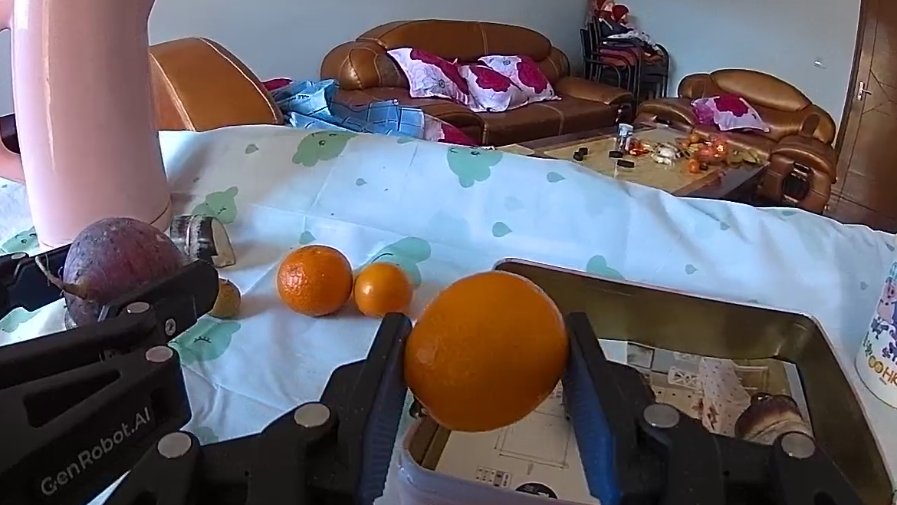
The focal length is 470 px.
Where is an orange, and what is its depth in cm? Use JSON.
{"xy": [486, 351], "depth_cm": 9.6}
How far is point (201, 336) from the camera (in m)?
0.233
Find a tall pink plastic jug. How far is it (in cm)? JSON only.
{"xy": [86, 164], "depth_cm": 25.9}
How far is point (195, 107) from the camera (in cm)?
108.0
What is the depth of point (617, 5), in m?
4.142
